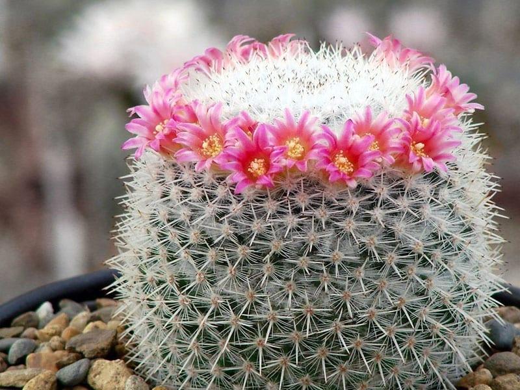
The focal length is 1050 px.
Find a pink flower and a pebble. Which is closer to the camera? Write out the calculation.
Pink flower: at (252, 160), depth ≈ 23.3 cm
Pebble: at (95, 342), depth ≈ 27.8 cm
Depths: 23.3 < 27.8
Answer: pink flower
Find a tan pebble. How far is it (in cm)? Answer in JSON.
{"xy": [46, 360], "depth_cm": 27.5}
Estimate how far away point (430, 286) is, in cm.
24.1
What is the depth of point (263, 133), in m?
0.23
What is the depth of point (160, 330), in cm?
25.2
